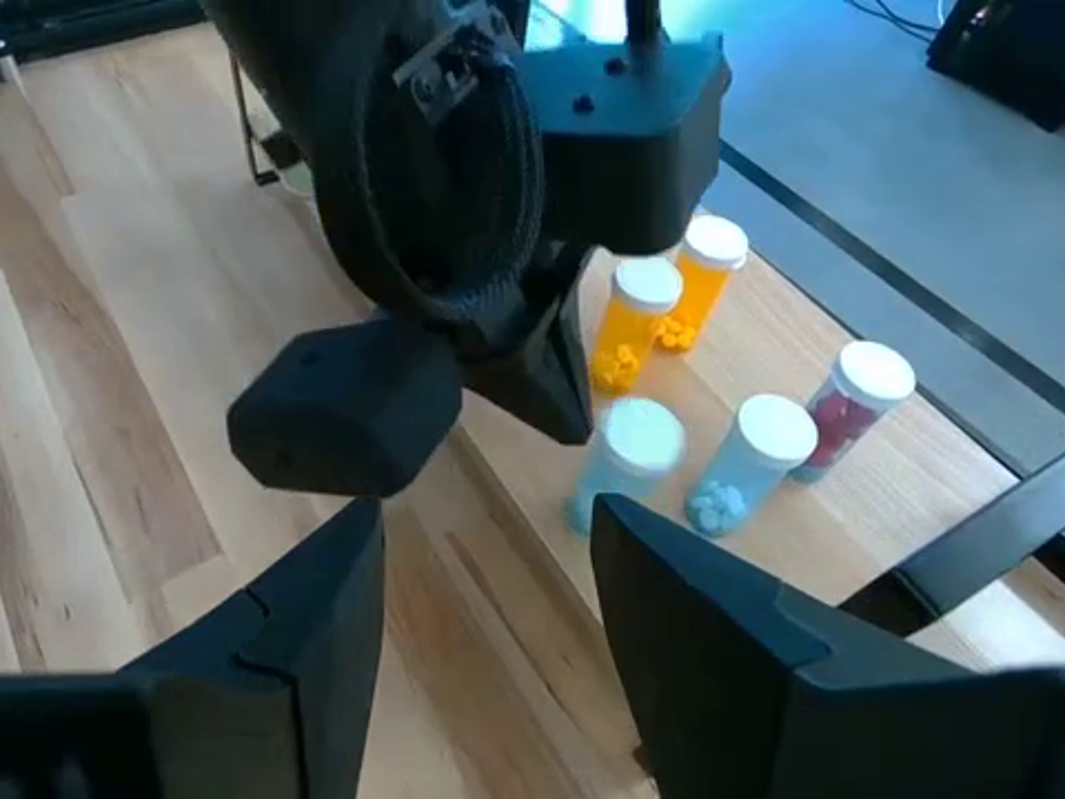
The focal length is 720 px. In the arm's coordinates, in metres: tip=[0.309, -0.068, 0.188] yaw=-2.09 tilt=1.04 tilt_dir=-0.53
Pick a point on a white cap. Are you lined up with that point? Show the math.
White cap: at (873, 376)
Where the gripper would land, going straight down: (450, 791)
Gap right in the image ~ 0.147 m
Gap up in the image ~ 0.111 m
Image right, in the arm's axes = (cos(yaw), sin(yaw)) = (cos(-2.09), sin(-2.09)) = (-0.496, -0.868)
Image up, in the arm's axes = (-sin(yaw), cos(yaw)) = (0.868, -0.496)
Move = gap right * image right + gap up * image up = 0.147 * (-0.496, -0.868) + 0.111 * (0.868, -0.496) = (0.023, -0.183) m
New position = tip + move = (0.309, -0.068) + (0.023, -0.183) = (0.332, -0.251) m
Distance to move = sqrt(0.023**2 + (-0.183)**2) = 0.184 m
Lined up (within 0.02 m)? 0.184 >= 0.02, so no
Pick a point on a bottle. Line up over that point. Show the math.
Bottle: at (768, 442)
Where the gripper would land, going straight down: (450, 791)
Gap right in the image ~ 0.102 m
Gap up in the image ~ 0.083 m
Image right, in the arm's axes = (cos(yaw), sin(yaw)) = (cos(-2.09), sin(-2.09)) = (-0.496, -0.868)
Image up, in the arm's axes = (-sin(yaw), cos(yaw)) = (0.868, -0.496)
Move = gap right * image right + gap up * image up = 0.102 * (-0.496, -0.868) + 0.083 * (0.868, -0.496) = (0.021, -0.130) m
New position = tip + move = (0.309, -0.068) + (0.021, -0.130) = (0.330, -0.198) m
Distance to move = sqrt(0.021**2 + (-0.130)**2) = 0.132 m
Lined up before moving (within 0.02 m)? 0.132 >= 0.02, so no
